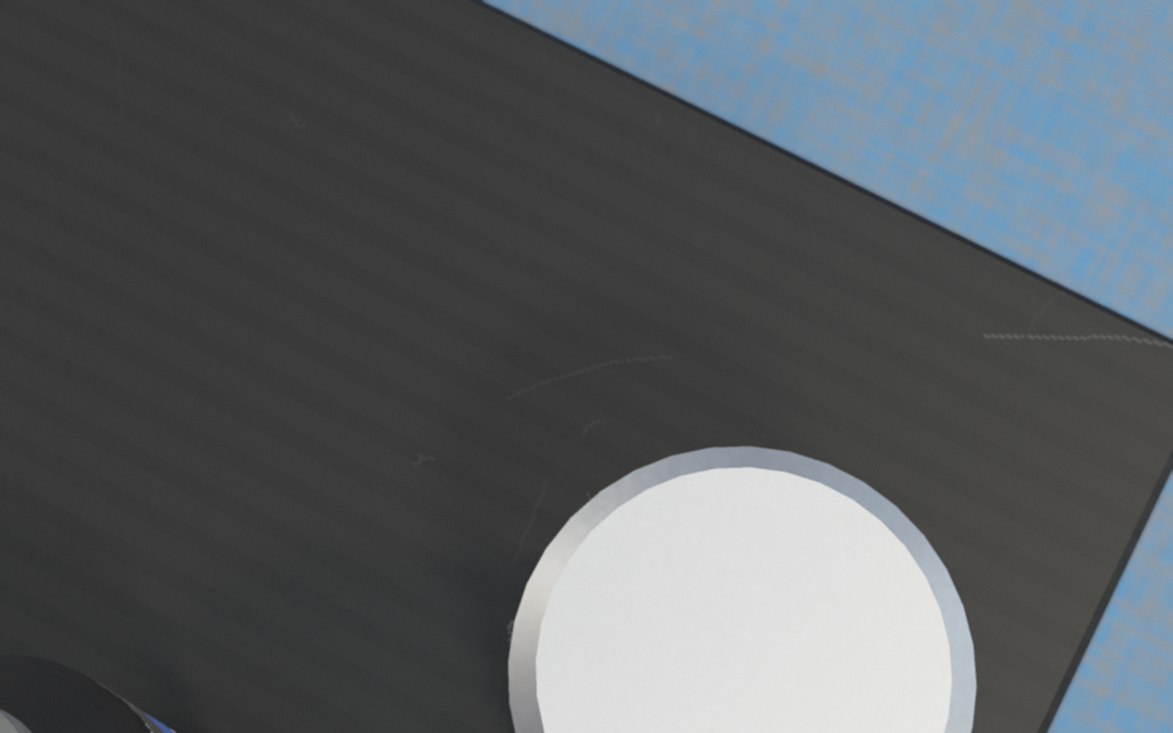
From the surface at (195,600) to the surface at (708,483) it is 15.4 centimetres.
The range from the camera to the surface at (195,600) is 46.1 centimetres.
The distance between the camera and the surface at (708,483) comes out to 34.2 centimetres.
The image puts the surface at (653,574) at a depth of 33.9 centimetres.
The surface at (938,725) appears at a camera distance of 33.3 centimetres.
